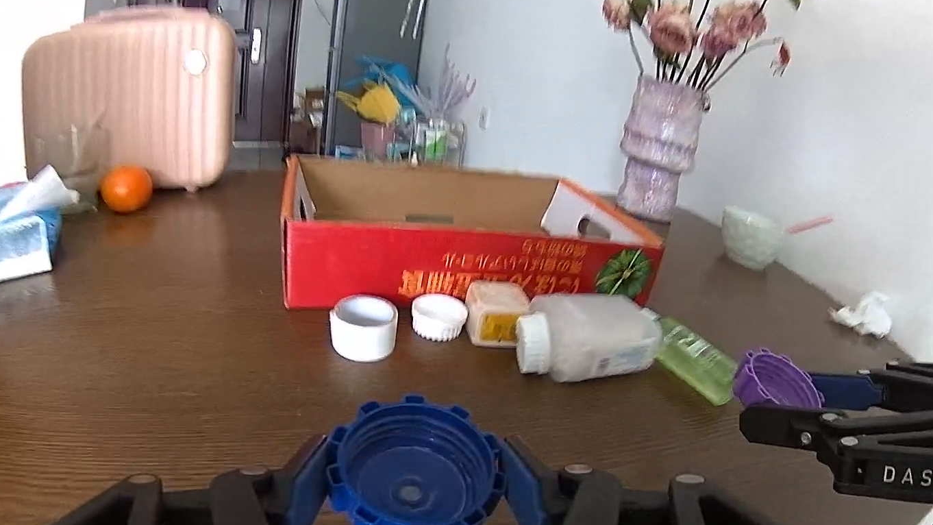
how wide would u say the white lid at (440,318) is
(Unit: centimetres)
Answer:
about 4.1 cm
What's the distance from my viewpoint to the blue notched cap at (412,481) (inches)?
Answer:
about 5.6 in
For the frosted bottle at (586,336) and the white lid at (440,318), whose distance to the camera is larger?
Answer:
the white lid
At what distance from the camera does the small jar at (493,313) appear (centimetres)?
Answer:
about 35.5 cm
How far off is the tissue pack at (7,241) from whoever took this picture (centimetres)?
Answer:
about 34.9 cm
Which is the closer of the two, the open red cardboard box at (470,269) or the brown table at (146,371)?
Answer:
the brown table
